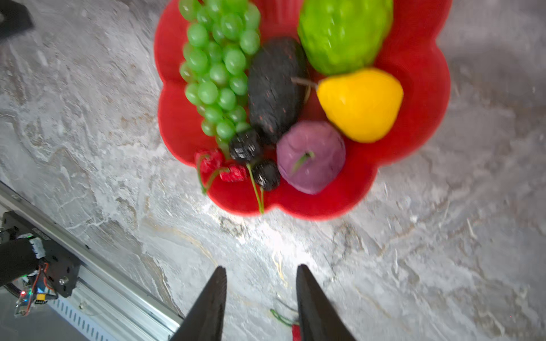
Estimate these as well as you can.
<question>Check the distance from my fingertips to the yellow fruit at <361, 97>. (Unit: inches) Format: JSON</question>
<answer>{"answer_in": 5.1}</answer>
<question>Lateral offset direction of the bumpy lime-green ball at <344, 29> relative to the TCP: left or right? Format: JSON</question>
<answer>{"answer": "right"}</answer>
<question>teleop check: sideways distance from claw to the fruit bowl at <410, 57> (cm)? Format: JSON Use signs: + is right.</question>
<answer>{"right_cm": 11.7}</answer>
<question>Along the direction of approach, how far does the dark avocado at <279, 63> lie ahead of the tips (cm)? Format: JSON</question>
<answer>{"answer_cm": 11.2}</answer>
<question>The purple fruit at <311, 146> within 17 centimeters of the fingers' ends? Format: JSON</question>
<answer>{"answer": true}</answer>
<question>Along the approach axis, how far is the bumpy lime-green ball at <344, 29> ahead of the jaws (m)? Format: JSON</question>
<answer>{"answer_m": 0.089}</answer>
